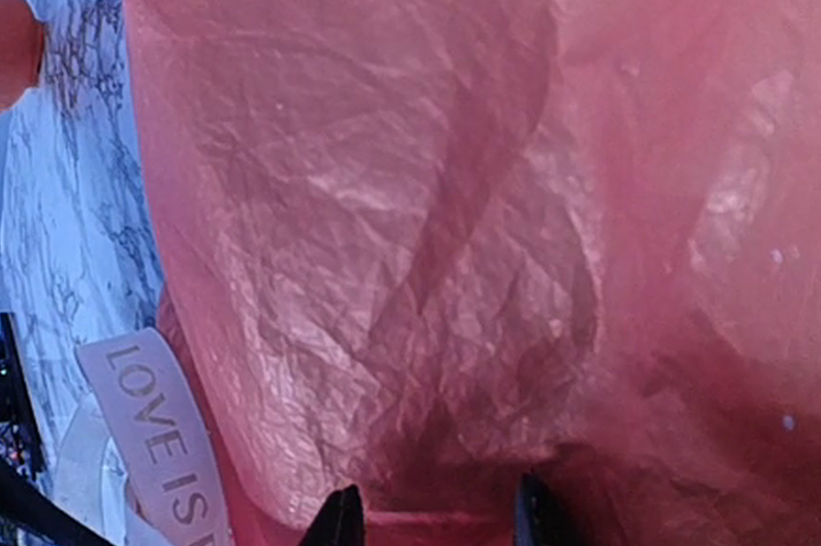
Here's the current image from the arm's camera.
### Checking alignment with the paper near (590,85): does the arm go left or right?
right

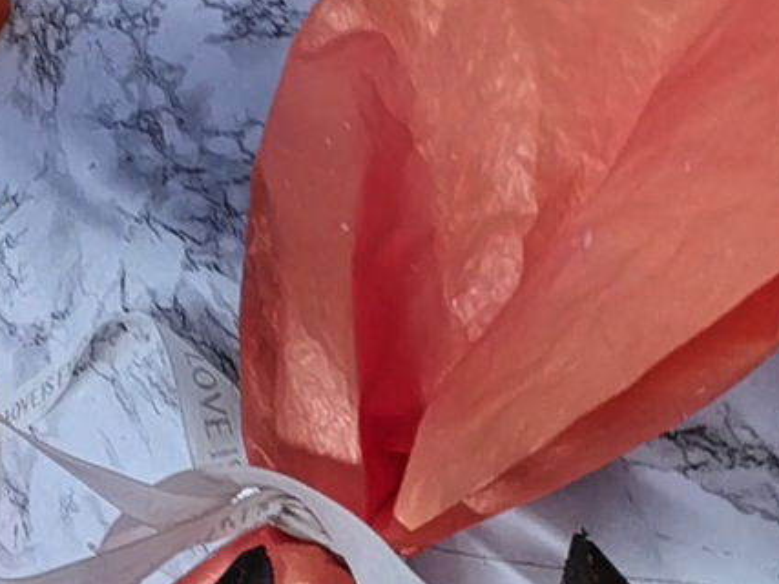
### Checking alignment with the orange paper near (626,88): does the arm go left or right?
right

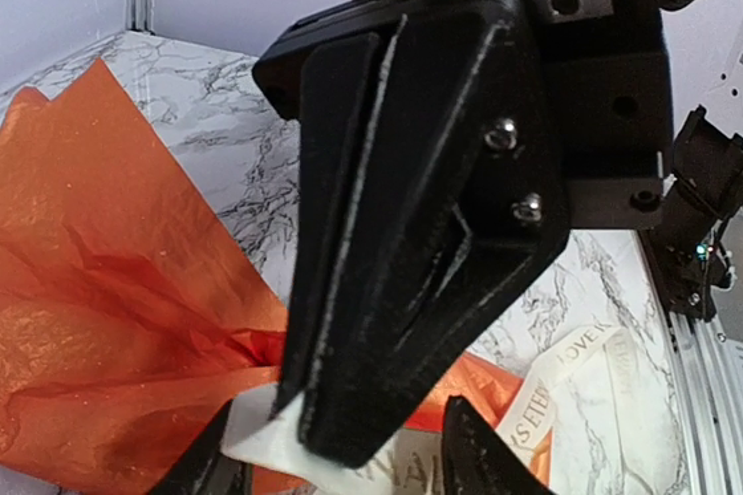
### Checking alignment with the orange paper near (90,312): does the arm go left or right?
left

